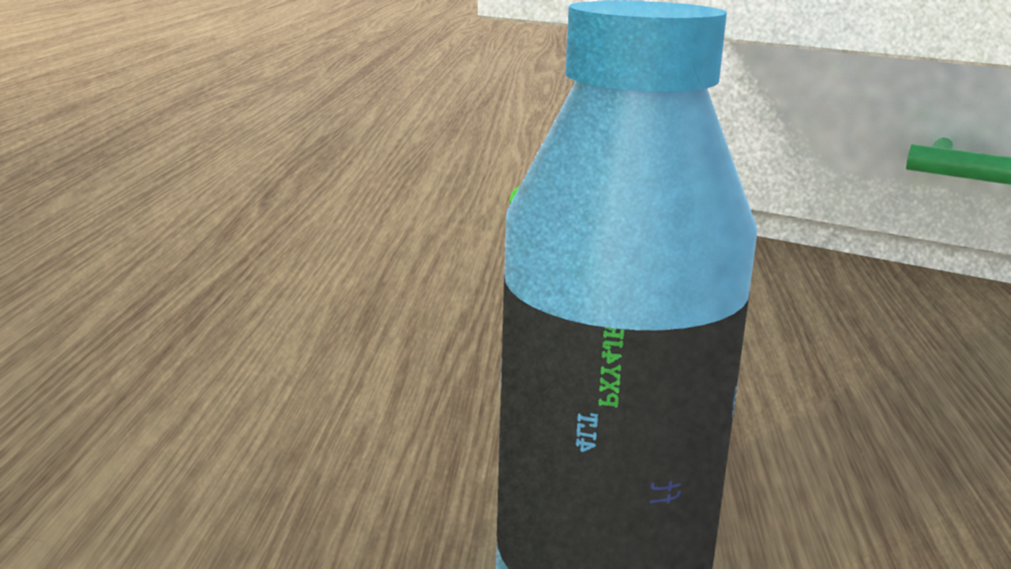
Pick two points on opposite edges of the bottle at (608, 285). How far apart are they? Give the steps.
Physical size ≈ 4.9 cm
Opposite edges: (504, 282), (749, 291)
Apparent size = √((749 - 504)² + (291 - 282)²) = 245 px
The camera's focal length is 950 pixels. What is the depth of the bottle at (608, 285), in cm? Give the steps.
Distance = focal length × physical size / apparent size = 950 × 4.9 / 245 = 19.0 cm
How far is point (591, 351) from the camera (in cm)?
18.2
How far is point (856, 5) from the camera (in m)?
0.239
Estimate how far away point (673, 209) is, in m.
0.175
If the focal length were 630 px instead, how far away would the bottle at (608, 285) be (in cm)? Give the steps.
Distance = focal length × physical size / apparent size = 630 × 4.9 / 245 = 12.6 cm
